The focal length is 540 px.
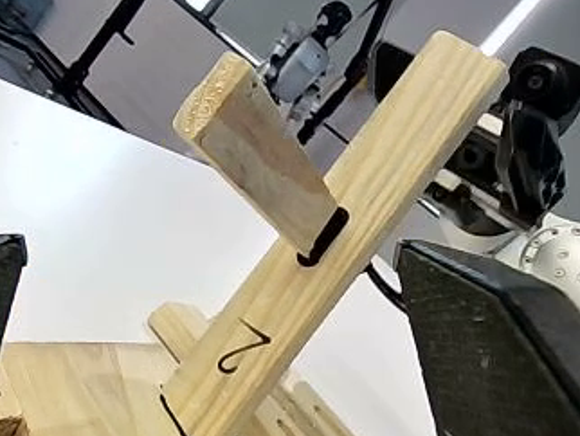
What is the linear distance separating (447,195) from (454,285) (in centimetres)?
25.7

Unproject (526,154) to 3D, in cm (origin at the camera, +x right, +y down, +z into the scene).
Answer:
(11.5, -3.2, 28.3)

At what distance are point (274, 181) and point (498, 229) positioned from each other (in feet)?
0.658

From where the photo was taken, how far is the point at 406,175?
0.228 m

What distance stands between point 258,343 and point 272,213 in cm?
6.8

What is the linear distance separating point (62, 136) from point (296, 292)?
0.367 metres

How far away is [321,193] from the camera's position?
20.6cm

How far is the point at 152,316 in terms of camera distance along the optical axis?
0.336 metres

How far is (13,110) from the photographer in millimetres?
464

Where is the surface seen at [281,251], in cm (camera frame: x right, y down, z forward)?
(-0.4, 1.4, 23.5)

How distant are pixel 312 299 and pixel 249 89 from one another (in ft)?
0.355

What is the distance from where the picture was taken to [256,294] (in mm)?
235

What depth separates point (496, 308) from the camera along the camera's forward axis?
0.239 ft

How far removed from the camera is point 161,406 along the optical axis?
23.7cm

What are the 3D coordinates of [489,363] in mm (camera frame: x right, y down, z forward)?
(25, 18, 74)

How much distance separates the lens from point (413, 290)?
96 mm

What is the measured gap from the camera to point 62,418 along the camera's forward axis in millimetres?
190
